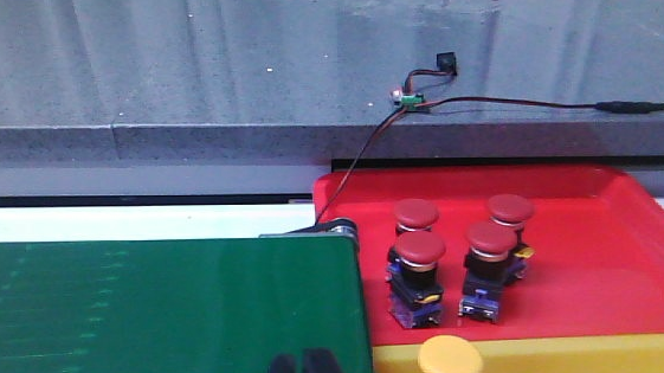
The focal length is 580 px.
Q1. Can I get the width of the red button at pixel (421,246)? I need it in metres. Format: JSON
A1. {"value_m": 0.035}

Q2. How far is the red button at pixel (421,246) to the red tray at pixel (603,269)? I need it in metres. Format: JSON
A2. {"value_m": 0.205}

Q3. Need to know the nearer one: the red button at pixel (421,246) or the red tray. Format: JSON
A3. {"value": "red button"}

